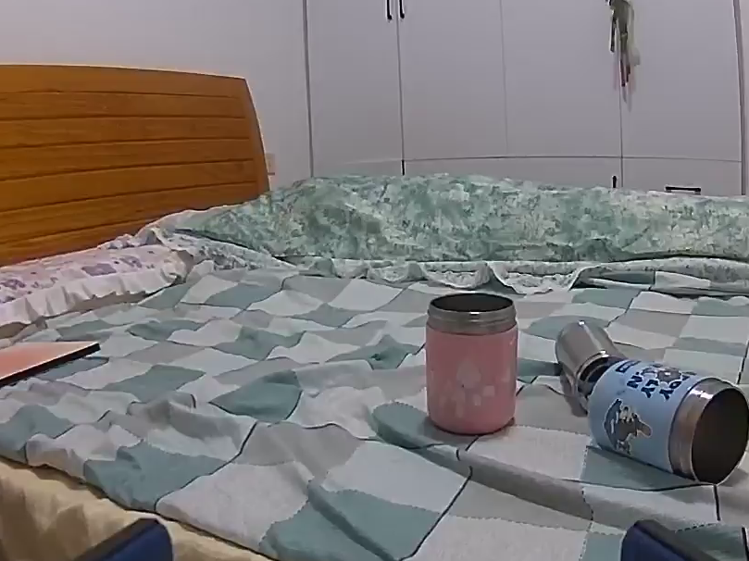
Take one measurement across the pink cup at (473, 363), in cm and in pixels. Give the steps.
True span ≈ 7.9 cm
Opposite edges: (426, 363), (517, 363)
Apparent span = 517 − 426 = 91 px
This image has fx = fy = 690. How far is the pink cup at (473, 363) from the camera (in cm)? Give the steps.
Depth = focal length × true span ÷ apparent span = 690 × 7.9 ÷ 91 = 59.9 cm
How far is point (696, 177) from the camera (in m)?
2.153
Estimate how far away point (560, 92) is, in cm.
228.7
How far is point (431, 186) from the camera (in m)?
1.571
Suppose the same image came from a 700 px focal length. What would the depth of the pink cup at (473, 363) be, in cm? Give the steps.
Depth = focal length × true span ÷ apparent span = 700 × 7.9 ÷ 91 = 60.8 cm
